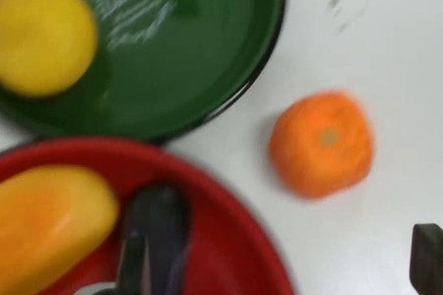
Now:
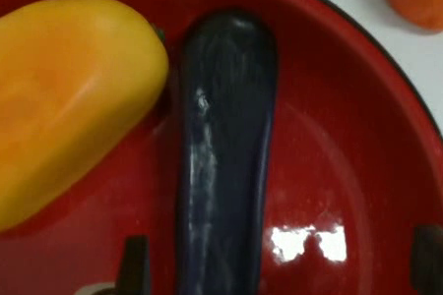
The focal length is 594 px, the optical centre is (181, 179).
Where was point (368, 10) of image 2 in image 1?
[263, 187]
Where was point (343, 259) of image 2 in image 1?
out of view
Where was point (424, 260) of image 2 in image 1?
on the gripper
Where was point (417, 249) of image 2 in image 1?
on the gripper
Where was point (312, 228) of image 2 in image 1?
out of view
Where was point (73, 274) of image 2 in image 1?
out of view
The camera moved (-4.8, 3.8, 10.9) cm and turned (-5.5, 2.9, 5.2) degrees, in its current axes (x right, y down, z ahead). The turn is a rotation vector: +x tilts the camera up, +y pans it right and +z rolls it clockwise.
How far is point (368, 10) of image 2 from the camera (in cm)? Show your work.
In image 1: (263, 187)
Lens distortion: small
Without the rotation = (263, 187) rotated by (5.5, -2.9, -5.2) degrees = (231, 124)
Shift in x = 231 - 368 = -137 px
Pixels from centre = 231 - 181 = 50 px
Depth = (focal length · move right - pixels from centre · move ahead) / shift = (594 · (-4.8) - 50 · 10.9) / (-137) = (-2851.2 - 545) / (-137) = -3396.2 / (-137) = 24.8 cm
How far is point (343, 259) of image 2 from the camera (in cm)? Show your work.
In image 1: out of view, so can't triangulate
Depth ≈ 24.2 cm
